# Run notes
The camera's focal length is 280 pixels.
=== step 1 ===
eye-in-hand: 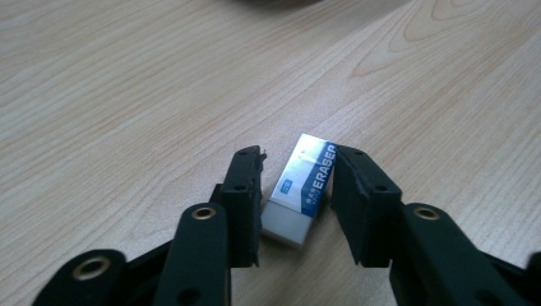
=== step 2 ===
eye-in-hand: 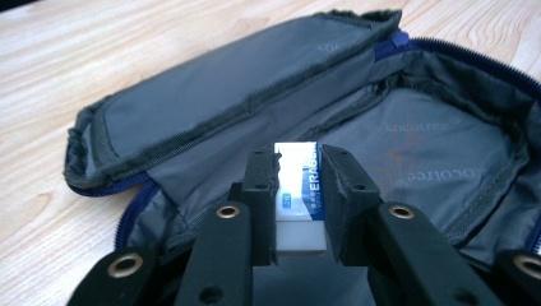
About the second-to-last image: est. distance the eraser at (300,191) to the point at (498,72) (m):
0.136
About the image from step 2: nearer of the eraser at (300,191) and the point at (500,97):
eraser at (300,191)
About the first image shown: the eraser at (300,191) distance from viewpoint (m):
0.093
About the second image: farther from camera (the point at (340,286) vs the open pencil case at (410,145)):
open pencil case at (410,145)
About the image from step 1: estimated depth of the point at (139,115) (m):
0.139
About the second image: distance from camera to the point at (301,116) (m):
0.167
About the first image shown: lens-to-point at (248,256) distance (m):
0.074
